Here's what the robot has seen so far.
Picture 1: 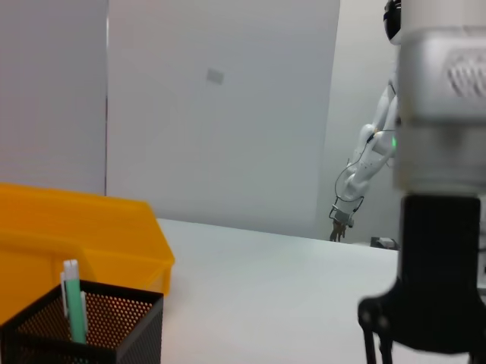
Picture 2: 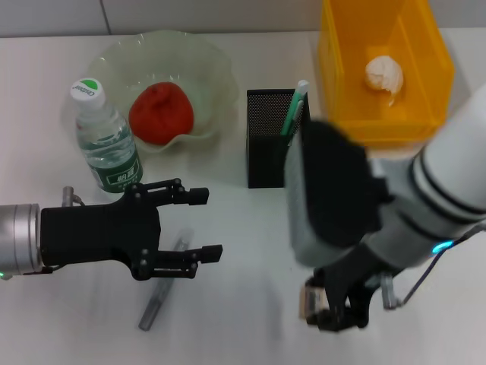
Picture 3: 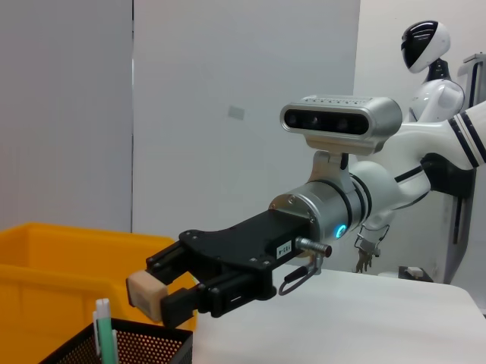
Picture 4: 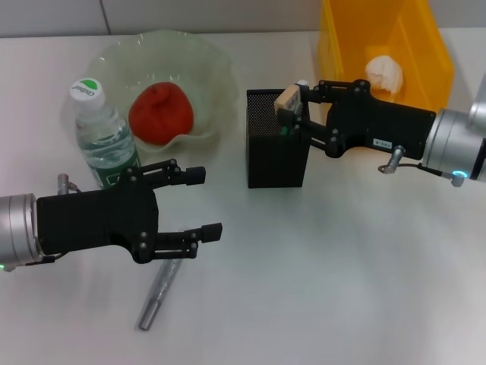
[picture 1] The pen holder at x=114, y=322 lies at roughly 32.1 centimeters from the camera.
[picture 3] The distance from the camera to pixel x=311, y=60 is 80.0 centimeters.
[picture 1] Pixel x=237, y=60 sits 80.1 centimeters from the camera.
